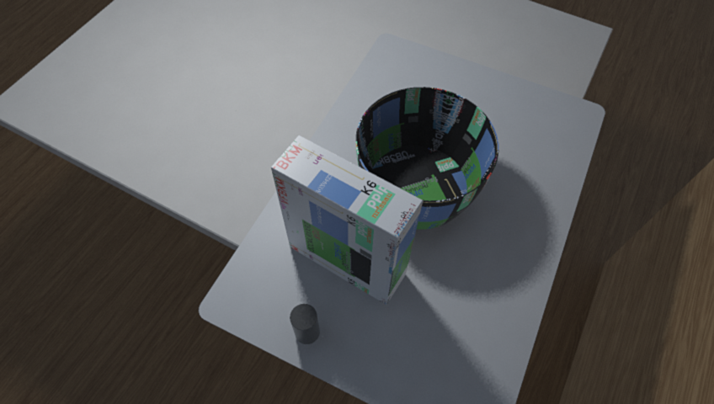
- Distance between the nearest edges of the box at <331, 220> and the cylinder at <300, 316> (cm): 7.4 cm
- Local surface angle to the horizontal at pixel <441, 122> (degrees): 79 deg
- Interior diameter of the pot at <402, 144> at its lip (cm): 19.9 cm
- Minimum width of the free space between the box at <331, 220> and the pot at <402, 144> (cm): 4.3 cm
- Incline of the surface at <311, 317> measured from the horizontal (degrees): 1 deg
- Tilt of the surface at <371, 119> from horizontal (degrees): 85 deg
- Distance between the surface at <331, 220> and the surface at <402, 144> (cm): 30.1 cm
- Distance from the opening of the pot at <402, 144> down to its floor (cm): 11.8 cm
